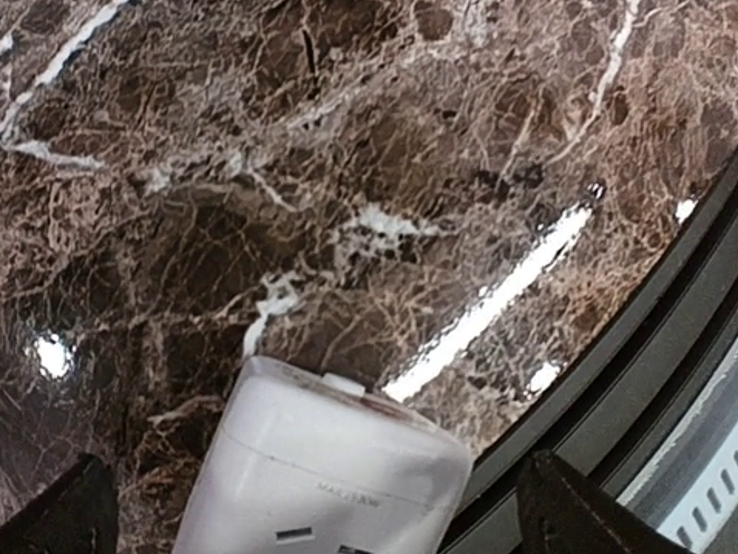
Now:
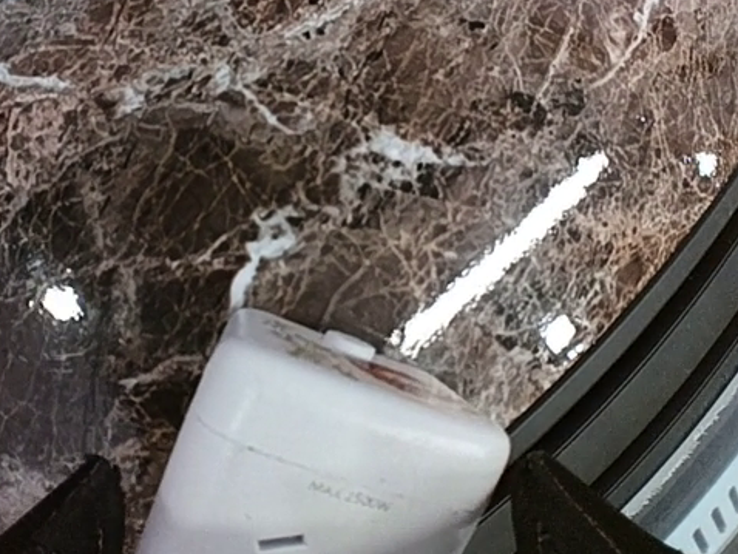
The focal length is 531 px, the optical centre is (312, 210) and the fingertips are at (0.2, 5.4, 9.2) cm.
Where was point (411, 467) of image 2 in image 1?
[396, 472]
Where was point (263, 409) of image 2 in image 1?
[281, 427]
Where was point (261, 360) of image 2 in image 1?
[278, 390]
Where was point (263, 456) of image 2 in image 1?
[281, 463]
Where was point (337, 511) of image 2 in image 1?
[338, 507]
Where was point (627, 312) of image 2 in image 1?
[584, 354]
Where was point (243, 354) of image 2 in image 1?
[263, 385]
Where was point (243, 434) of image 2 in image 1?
[265, 446]
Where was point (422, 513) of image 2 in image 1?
[405, 509]
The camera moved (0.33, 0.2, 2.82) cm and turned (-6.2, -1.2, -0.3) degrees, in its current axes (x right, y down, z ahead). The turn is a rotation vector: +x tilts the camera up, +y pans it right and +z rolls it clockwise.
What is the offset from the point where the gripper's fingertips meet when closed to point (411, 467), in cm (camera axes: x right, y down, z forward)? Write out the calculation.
Match in image 1: (396, 472)
Lens distortion: too large to triangulate
Depth ≈ 7.8 cm
Right of the camera ≈ 1.6 cm
Down from the camera ≈ 4.2 cm
From the fingertips = (right, down, depth) − fingertips = (1.6, 4.2, 7.8) − (0.2, 5.4, 9.2) = (1.4, -1.2, -1.4) cm
Would closing now pinch that exact spot? maybe
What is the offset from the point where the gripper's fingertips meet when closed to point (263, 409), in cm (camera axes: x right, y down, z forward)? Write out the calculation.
Match in image 1: (281, 427)
Lens distortion: too large to triangulate
Depth ≈ 7.7 cm
Right of the camera ≈ -0.8 cm
Down from the camera ≈ 3.0 cm
From the fingertips = (right, down, depth) − fingertips = (-0.8, 3.0, 7.7) − (0.2, 5.4, 9.2) = (-1.0, -2.4, -1.5) cm
Would closing now pinch that exact spot? no
